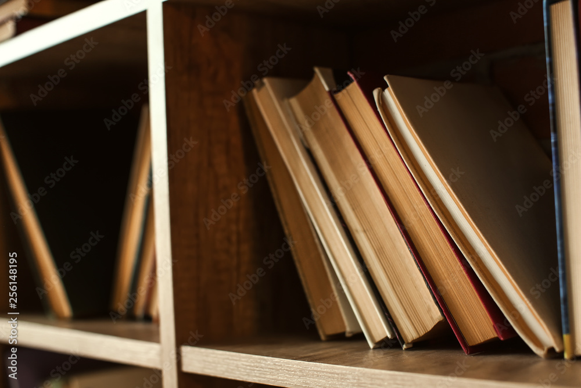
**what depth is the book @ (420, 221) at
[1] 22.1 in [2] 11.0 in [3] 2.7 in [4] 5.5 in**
[1]

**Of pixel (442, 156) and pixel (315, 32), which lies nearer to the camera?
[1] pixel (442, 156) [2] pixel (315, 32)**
[1]

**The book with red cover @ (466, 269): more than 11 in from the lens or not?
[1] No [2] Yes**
[2]

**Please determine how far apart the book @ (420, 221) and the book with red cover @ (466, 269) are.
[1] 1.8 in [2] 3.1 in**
[1]

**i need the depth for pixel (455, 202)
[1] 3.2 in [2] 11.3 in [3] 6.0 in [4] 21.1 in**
[4]

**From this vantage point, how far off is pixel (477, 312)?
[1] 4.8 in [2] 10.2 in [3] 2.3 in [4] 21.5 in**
[4]

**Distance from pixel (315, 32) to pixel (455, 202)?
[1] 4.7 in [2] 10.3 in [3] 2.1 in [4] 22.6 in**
[2]

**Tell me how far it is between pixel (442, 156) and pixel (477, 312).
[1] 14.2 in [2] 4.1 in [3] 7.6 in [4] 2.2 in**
[2]

